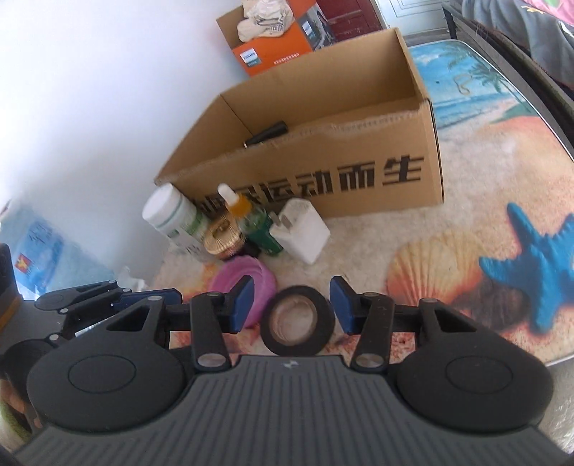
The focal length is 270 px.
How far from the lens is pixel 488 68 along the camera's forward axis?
30.2cm

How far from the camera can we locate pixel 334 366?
0.055 meters

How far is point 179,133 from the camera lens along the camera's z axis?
1.082 meters

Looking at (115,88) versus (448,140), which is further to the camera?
(115,88)

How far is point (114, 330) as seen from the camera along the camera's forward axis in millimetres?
63

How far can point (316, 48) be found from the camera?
1.185 meters

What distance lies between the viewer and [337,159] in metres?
0.211

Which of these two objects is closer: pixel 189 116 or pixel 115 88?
pixel 115 88

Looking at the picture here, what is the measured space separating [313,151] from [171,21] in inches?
55.03

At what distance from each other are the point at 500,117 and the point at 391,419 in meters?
0.361

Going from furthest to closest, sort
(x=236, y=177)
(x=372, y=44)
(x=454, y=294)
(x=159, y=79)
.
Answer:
(x=159, y=79), (x=372, y=44), (x=236, y=177), (x=454, y=294)

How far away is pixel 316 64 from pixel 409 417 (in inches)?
16.05

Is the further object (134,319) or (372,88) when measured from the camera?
(372,88)

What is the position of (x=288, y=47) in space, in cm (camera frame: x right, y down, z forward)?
(-0.8, -87.2, 115.9)

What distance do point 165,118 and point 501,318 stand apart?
1.235 meters

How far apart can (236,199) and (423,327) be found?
20.3cm

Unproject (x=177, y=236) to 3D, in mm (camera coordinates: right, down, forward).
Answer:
(-132, 20, 292)

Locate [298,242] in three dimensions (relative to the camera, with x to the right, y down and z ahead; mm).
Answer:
(7, 21, 242)

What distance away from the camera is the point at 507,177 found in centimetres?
20.1

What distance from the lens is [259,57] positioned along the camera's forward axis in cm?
126.2

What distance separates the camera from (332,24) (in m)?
1.643

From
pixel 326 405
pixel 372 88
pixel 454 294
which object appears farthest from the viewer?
pixel 372 88

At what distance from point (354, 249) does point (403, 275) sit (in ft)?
0.185
